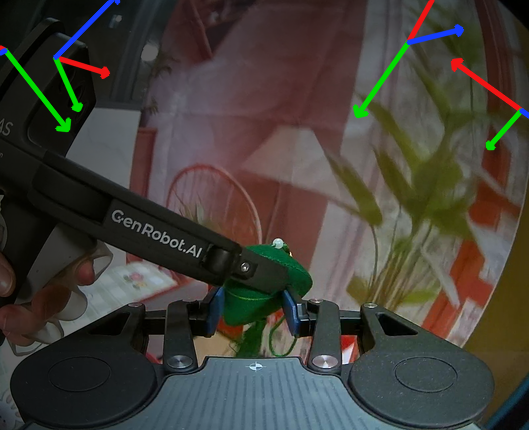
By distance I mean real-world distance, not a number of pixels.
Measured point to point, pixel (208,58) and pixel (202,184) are 41 cm apart.
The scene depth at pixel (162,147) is 79 cm.
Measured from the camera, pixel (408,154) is 37 cm away.
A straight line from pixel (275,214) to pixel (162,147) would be 50 cm long.
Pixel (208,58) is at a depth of 63 cm.
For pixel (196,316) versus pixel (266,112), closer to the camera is pixel (196,316).
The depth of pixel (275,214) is 54 cm.
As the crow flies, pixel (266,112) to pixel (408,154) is 32 cm.
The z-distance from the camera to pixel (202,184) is 66 cm.
